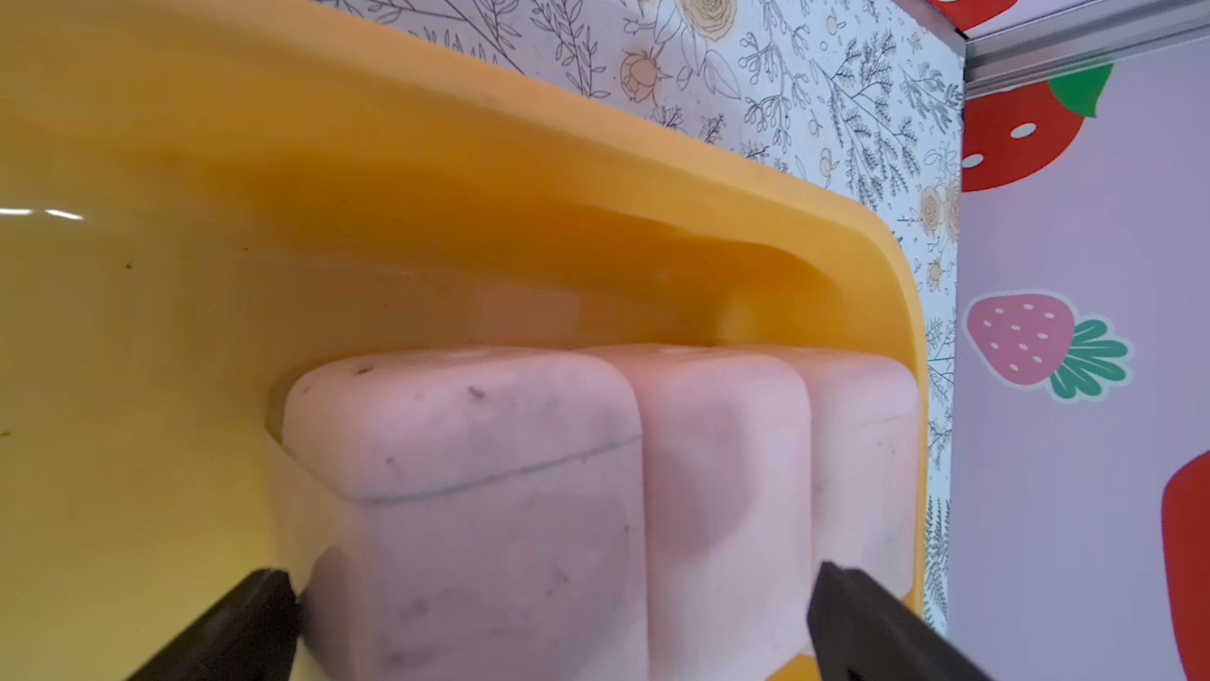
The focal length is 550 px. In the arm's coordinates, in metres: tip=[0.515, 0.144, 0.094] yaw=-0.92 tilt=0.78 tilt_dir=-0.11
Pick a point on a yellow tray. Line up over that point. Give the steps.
Yellow tray: at (281, 188)
Where the gripper would land: (553, 607)
Offset right in the image ≈ -0.039 m
Offset up in the image ≈ 0.075 m
Image right, in the arm's axes = (cos(yaw), sin(yaw)) = (cos(-0.92), sin(-0.92)) = (0.606, -0.796)
Image up, in the arm's axes = (-sin(yaw), cos(yaw)) = (0.796, 0.606)
Move = offset right * image right + offset up * image up = -0.039 * (0.606, -0.796) + 0.075 * (0.796, 0.606) = (0.036, 0.076) m
Goal = tip + move = (0.515, 0.144) + (0.036, 0.076) = (0.551, 0.220) m
Distance to move = sqrt(0.036^2 + 0.076^2) = 0.084 m
Lined up before moving (within 0.02 m)? 0.084 >= 0.02, so no
